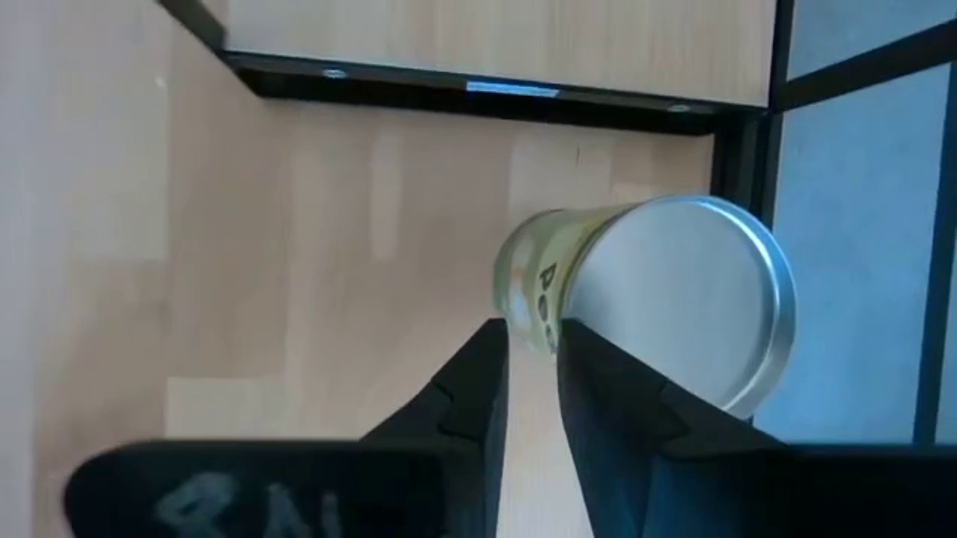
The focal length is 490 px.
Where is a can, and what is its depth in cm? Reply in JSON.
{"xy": [663, 269], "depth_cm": 12.7}
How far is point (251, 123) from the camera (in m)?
0.200
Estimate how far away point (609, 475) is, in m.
0.076
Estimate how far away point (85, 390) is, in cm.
19.6
